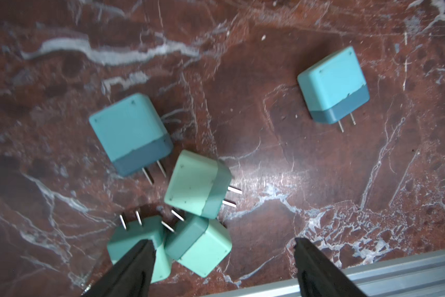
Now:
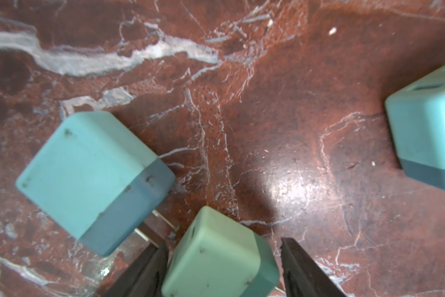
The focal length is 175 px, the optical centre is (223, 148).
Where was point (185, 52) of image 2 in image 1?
[179, 50]
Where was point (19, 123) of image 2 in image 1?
[74, 95]
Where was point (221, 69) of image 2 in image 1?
[201, 60]
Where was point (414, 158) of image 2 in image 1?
[313, 108]
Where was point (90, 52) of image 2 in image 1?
[121, 50]
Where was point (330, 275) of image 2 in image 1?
[278, 193]
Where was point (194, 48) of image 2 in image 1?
[185, 48]
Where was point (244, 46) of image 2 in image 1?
[214, 46]
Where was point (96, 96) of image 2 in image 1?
[125, 77]
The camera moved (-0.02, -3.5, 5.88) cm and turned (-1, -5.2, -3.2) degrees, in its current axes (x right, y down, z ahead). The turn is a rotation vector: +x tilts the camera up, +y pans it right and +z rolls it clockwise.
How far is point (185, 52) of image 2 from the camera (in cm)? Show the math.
Same point in image 1: (179, 50)
Lens distortion: small, but non-square pixels can throw off triangulation
Depth ≈ 8.2 cm
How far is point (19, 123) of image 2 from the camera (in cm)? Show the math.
Same point in image 1: (74, 95)
Lens distortion: small
Corrected for the turn = (74, 95) rotated by (1, 5.2, 3.2) degrees = (102, 88)
Disparity in x = 102 - 19 = 83 px
Pixels from centre = 102 - 223 = -121 px
Depth = (focal length * move right - pixels from centre * move ahead) / disparity = (175 * (-0.02) - (-121) * 5.88) / 83 = (-3.5 - (-711.48)) / 83 = 707.98 / 83 = 8.5 cm
